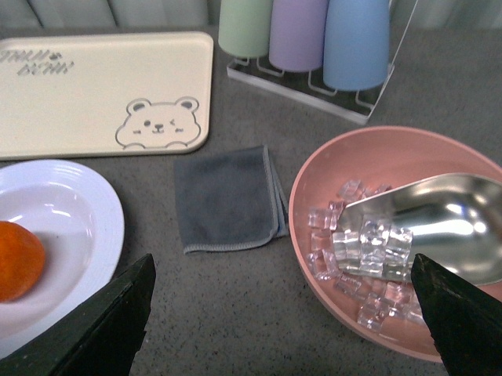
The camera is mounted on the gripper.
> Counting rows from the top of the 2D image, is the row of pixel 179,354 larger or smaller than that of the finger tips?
larger
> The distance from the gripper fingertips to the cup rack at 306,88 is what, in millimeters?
about 407 mm
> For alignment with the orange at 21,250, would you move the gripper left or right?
left
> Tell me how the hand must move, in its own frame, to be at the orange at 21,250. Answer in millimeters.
219 mm to the left, 119 mm down, 142 mm forward
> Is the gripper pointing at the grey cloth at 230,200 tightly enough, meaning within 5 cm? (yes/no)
no
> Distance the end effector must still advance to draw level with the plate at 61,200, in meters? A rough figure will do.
about 0.23 m
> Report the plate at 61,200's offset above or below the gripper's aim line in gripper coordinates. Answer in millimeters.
115 mm down
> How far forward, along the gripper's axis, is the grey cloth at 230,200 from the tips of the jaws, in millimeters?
about 229 mm
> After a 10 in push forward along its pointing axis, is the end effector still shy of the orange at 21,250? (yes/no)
no
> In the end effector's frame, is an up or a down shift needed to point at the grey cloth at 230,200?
down
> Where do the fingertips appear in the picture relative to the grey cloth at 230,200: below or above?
below
